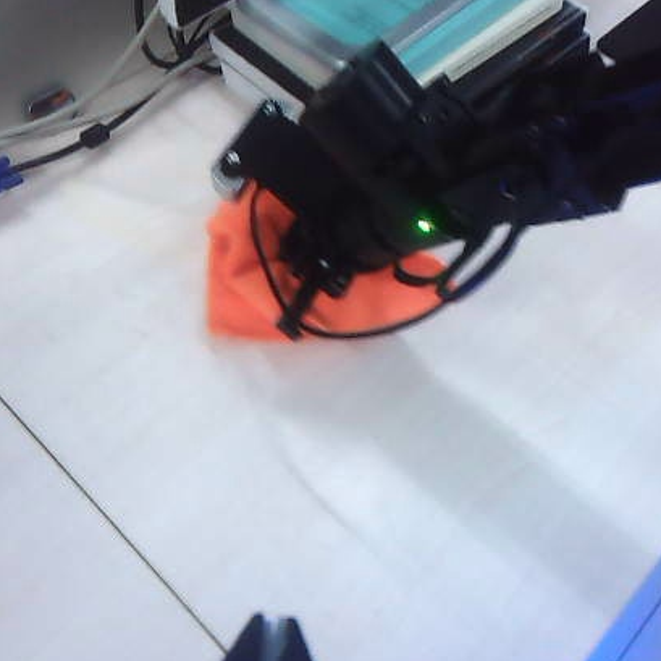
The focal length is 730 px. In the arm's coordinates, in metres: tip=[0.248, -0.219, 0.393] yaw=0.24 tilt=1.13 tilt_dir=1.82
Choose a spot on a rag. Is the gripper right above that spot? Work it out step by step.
Rag: pixel (239, 277)
Where the gripper would land: below the image
Gap right in the image ≈ -0.070 m
Gap up in the image ≈ 0.301 m
Image right, in the arm's axes = (cos(yaw), sin(yaw)) = (cos(0.24), sin(0.24)) = (0.971, 0.238)
Image up, in the arm's axes = (-sin(yaw), cos(yaw)) = (-0.238, 0.971)
Move = gap right × image right + gap up × image up = -0.070 × (0.971, 0.238) + 0.301 × (-0.238, 0.971) = (-0.140, 0.276) m
Target = tip + move = (0.248, -0.219) + (-0.140, 0.276) = (0.108, 0.057) m
Length of the move = √((-0.140)² + 0.276²) = 0.309 m
Lined up (within 0.02 m)? 0.309 ≥ 0.02, so no
